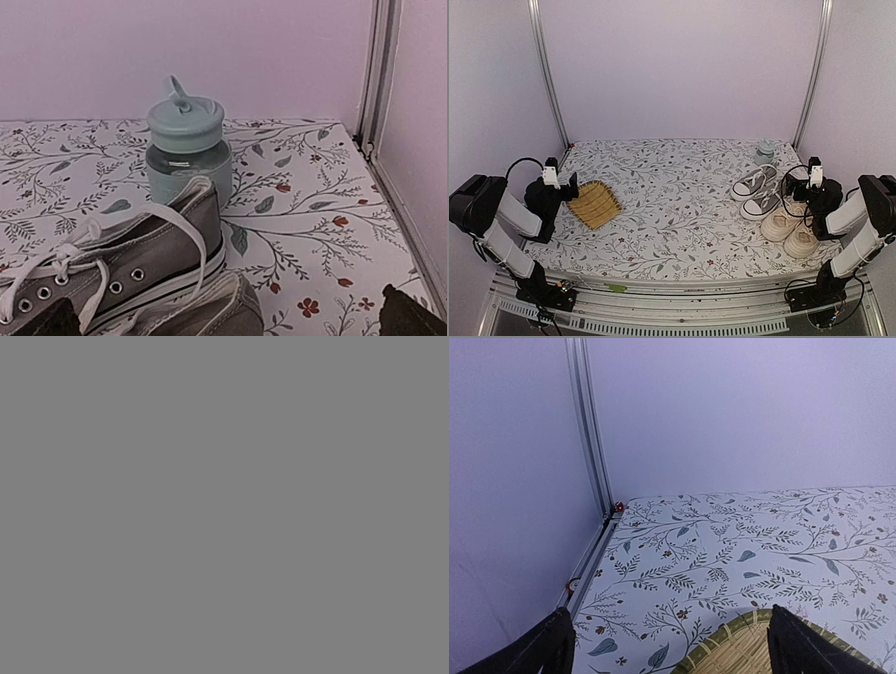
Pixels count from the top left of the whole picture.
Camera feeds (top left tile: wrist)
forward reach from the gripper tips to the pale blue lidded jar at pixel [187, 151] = 19.5 centimeters
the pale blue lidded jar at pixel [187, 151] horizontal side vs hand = Left
